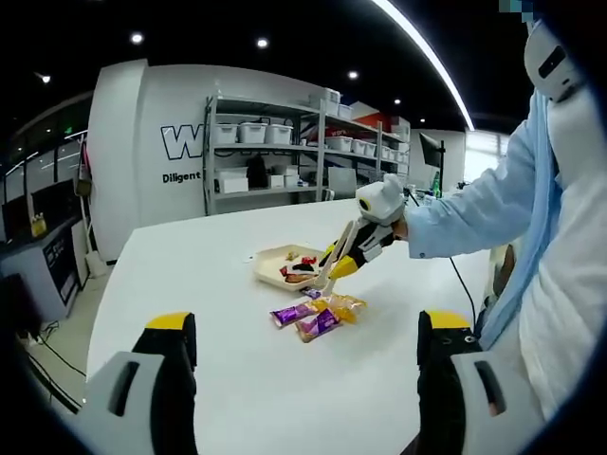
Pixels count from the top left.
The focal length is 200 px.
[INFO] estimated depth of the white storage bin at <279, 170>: 280.8 centimeters
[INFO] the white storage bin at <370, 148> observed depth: 348.6 centimeters
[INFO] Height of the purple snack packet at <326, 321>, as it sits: 1.8 centimeters
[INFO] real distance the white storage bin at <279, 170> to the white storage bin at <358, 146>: 148.6 centimeters
